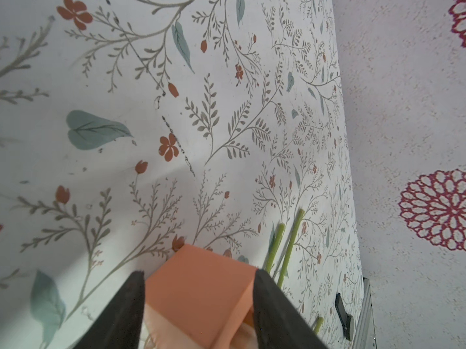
Compute the x-y correction (tool frame, no approach) needed to point the gripper at the orange dispenser.
About 0.2 cm to the right and 0.8 cm down.
